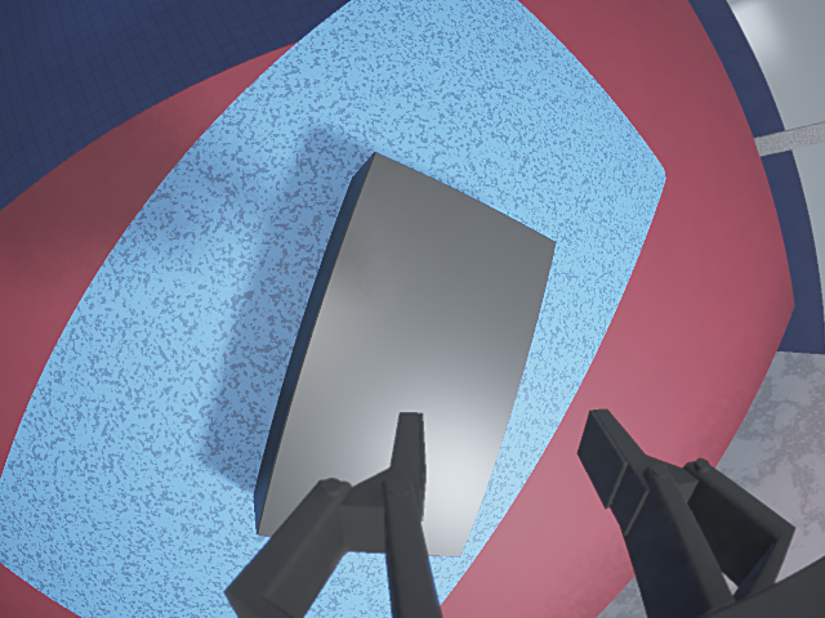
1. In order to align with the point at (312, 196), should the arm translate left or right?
Left.
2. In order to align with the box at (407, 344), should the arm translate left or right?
Left.
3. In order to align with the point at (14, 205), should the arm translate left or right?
Left.
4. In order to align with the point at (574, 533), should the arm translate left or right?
Right.
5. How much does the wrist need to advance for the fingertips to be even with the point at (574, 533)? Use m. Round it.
0.12m.
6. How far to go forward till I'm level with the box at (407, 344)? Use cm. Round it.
8cm.
